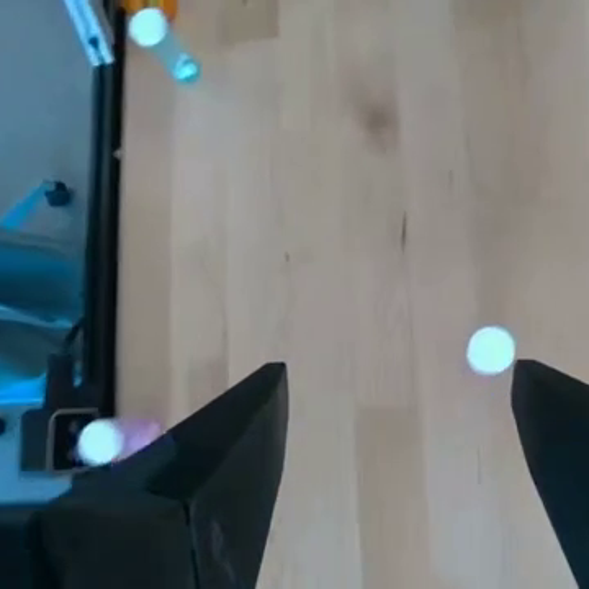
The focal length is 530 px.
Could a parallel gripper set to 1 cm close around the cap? no
